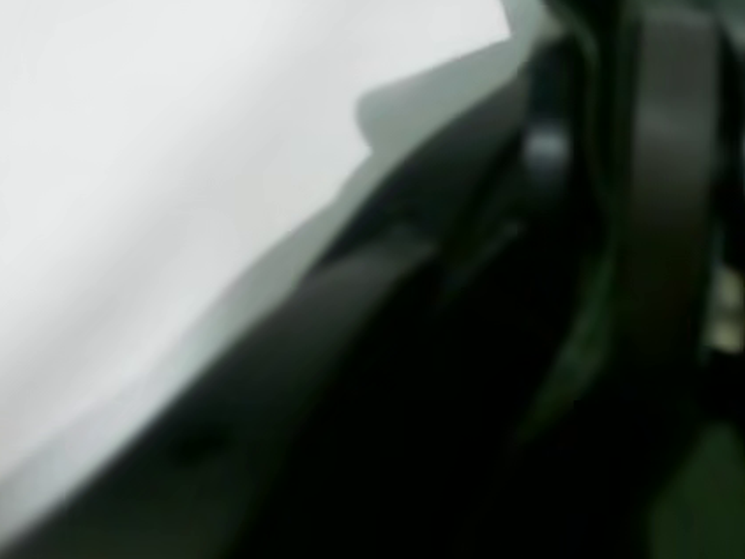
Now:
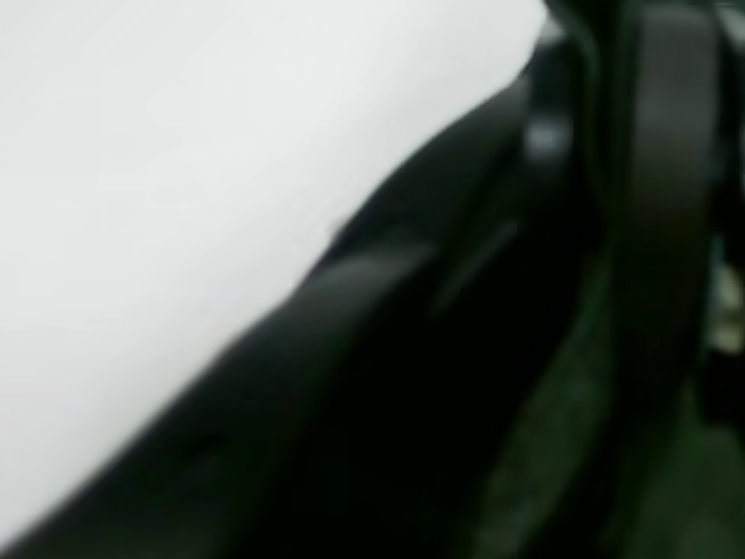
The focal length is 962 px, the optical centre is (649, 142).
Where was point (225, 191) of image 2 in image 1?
[227, 184]
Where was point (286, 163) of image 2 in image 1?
[329, 144]
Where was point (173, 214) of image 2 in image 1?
[142, 217]
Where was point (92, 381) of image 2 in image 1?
out of view
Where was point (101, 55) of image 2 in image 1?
out of view
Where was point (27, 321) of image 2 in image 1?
out of view
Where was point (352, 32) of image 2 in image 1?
out of view
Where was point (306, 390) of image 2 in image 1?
on the gripper
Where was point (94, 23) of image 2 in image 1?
out of view
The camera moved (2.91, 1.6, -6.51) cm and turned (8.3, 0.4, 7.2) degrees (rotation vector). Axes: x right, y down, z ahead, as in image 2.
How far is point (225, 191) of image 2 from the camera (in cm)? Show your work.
Match in image 1: (227, 184)
Lens distortion: small
Without the rotation = (227, 184) rotated by (-8.3, -0.4, -7.2) degrees = (228, 380)
Shift in y = 380 - 191 = 189 px
Pixels from centre = 380 - 142 = 238 px
Depth = (focal length · move down - pixels from centre · move ahead) / shift = (962 · 1.6 - 238 · (-6.51)) / 189 = (1539.2 - (-1549.38)) / 189 = 3088.58 / 189 = 16.3 cm
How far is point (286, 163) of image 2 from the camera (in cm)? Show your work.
Match in image 1: (329, 144)
Lens distortion: small
Without the rotation = (329, 144) rotated by (-8.3, -0.4, -7.2) degrees = (329, 326)
Shift in y = 326 - 163 = 163 px
Pixels from centre = 326 - 142 = 184 px
Depth = (focal length · move down - pixels from centre · move ahead) / shift = (962 · 1.6 - 184 · (-6.51)) / 163 = (1539.2 - (-1197.84)) / 163 = 2737.04 / 163 = 16.8 cm
